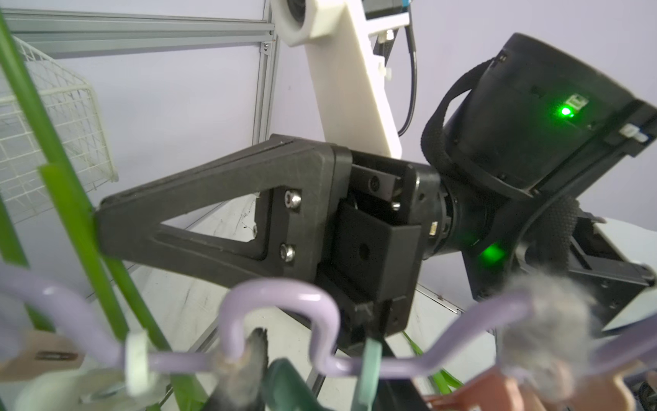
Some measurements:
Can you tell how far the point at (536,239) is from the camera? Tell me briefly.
The point at (536,239) sits about 15.0 centimeters away.
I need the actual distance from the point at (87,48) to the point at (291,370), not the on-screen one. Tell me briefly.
Straight line: 40.2 centimeters.
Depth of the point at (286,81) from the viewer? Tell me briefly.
I'd estimate 60.5 centimeters.
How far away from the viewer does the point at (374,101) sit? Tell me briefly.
I'd estimate 10.5 centimeters.
